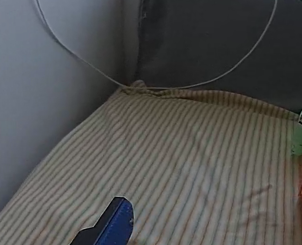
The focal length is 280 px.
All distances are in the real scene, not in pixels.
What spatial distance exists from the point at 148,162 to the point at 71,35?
0.226m

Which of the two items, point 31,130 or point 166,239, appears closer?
point 166,239

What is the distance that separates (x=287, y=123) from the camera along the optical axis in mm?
378

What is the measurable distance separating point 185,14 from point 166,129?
20.4 centimetres

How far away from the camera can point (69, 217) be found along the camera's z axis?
25.5 cm

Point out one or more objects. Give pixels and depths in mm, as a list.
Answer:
- grey backrest [274, 41]: 397 mm
- striped cushion [183, 188]: 284 mm

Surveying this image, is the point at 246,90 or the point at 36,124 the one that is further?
the point at 246,90

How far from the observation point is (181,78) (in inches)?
19.38

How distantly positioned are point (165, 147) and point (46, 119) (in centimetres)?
17.4

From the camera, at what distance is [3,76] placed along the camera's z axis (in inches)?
11.75

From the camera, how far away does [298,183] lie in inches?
10.77

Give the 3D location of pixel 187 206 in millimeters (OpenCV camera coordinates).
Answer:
(32, 80, 260)

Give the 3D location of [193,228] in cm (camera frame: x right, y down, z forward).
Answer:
(3.4, 9.4, 23.7)

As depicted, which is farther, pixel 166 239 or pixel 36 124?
pixel 36 124

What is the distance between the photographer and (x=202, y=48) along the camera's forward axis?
17.98 inches

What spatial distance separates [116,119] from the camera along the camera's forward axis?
15.90 inches

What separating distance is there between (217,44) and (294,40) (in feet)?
0.413

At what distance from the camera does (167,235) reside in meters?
0.232
